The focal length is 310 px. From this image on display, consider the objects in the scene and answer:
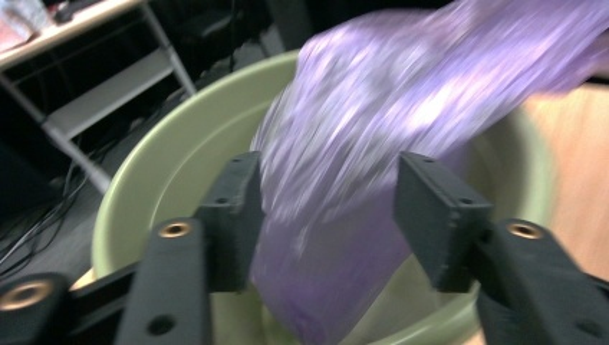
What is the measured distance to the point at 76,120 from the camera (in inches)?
62.42

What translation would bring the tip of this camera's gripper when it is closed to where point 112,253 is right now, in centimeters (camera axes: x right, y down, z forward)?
(-9.8, 3.0, 2.9)

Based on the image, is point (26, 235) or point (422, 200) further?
point (26, 235)

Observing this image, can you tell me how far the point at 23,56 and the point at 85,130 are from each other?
755 mm

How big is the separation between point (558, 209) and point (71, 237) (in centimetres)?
174.9

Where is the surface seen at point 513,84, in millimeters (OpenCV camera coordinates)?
(90, -38, 134)

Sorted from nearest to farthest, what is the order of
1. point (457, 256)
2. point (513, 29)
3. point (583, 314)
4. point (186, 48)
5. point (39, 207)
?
point (583, 314) → point (457, 256) → point (513, 29) → point (39, 207) → point (186, 48)

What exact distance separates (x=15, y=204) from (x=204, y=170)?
1.684m

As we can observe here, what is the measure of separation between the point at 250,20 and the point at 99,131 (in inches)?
45.30

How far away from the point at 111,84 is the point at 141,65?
0.203 m

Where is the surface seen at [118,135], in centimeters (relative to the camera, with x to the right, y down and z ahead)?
(-115.8, -22.9, 192.9)

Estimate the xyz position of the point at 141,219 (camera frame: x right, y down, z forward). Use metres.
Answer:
(-0.095, 0.027, 0.181)

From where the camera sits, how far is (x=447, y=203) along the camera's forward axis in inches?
2.99

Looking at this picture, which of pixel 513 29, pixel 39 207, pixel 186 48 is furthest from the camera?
pixel 186 48

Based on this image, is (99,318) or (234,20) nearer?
(99,318)

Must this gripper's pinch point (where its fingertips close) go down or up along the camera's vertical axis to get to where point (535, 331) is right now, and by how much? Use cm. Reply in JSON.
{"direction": "down", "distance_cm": 1.9}

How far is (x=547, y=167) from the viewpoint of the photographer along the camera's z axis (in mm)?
118

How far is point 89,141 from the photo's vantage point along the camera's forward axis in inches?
70.95

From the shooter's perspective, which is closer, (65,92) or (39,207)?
(39,207)

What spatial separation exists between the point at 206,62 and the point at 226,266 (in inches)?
93.17

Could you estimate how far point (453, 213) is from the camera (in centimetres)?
7.4

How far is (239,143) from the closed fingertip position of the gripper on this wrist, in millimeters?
152

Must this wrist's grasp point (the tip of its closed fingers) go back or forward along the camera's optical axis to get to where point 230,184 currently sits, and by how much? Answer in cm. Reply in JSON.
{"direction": "back", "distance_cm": 2.5}

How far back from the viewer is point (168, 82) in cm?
210.1

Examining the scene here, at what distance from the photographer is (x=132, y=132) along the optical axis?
76.86 inches

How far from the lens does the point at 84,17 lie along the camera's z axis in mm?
1205

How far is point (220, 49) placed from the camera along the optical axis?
2231 mm
